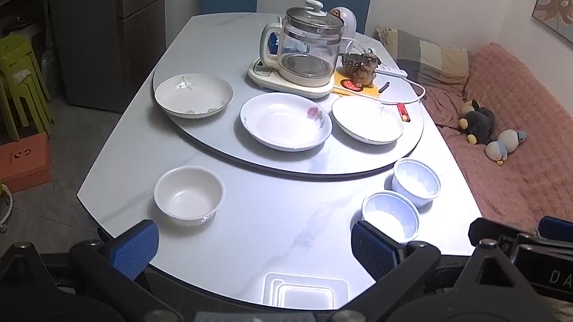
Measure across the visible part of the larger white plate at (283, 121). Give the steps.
True size ≈ 20.1 cm
Edge pixels: (240, 113), (331, 131)
Size in pixels = sqrt((331 - 240)^2 + (131 - 113)^2) = 93 px
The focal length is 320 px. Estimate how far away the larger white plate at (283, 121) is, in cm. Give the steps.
Depth = focal length * true size / size in pixels = 320 * 20.1 / 93 = 69.2 cm
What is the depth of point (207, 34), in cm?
116.6
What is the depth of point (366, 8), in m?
1.88
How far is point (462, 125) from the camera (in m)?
1.51
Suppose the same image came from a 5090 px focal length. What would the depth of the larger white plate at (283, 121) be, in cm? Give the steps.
Depth = focal length * true size / size in pixels = 5090 * 20.1 / 93 = 1100.1 cm
